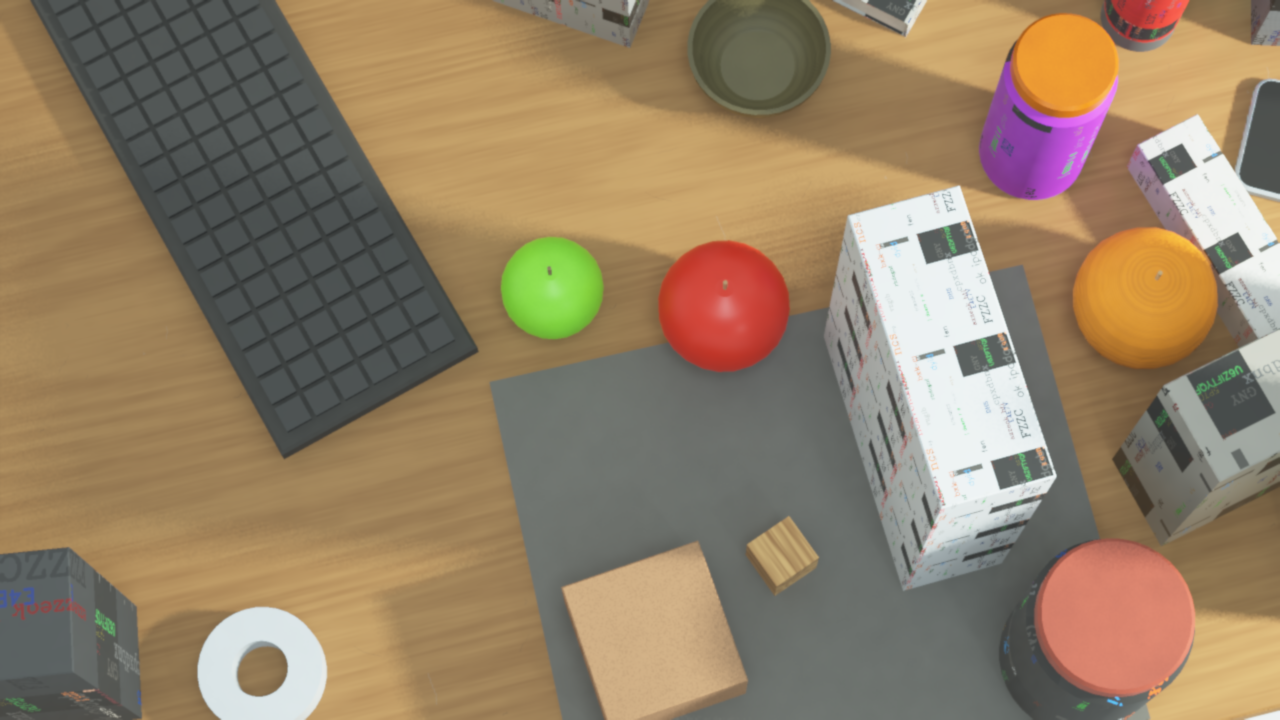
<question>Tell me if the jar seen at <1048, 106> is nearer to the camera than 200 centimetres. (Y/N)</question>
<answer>Y</answer>
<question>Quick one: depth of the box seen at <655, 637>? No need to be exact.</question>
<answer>roughly 139 centimetres</answer>
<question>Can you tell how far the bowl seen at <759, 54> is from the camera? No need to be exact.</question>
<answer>roughly 153 centimetres</answer>
